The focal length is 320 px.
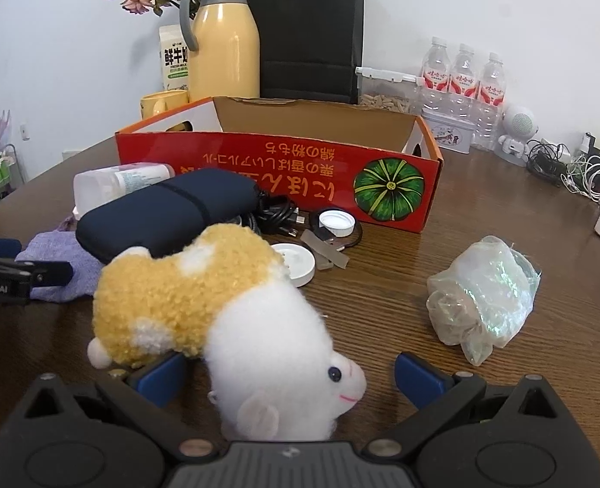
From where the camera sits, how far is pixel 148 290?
0.131m

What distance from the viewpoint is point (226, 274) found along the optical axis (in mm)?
136

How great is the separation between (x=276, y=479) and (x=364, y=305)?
0.164 metres

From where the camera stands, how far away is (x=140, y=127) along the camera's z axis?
1.108 ft

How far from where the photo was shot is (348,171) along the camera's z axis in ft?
0.863

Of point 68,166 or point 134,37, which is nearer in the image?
point 68,166

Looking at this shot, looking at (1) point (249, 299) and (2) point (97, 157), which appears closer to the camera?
(1) point (249, 299)

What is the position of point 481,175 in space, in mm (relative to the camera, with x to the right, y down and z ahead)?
(293, -118, 455)

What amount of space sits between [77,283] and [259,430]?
0.183 m

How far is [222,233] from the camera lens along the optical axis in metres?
0.153

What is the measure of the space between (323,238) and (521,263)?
143mm

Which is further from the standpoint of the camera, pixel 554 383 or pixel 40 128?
pixel 40 128

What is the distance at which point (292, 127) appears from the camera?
486 mm

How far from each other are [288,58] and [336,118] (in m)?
0.252

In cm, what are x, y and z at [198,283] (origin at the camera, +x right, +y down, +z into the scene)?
(-4.4, 1.7, 13.3)

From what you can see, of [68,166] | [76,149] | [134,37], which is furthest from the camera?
[76,149]

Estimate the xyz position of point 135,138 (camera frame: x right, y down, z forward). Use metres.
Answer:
(-0.172, -0.116, 0.296)

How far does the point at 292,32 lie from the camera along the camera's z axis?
55.8 centimetres

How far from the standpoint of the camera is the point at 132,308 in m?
0.125

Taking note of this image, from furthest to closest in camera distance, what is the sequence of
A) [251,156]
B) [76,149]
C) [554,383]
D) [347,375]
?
[76,149], [251,156], [554,383], [347,375]

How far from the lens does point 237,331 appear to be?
121mm

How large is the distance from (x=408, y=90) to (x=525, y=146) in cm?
30.1

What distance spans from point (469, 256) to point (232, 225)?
132 millimetres
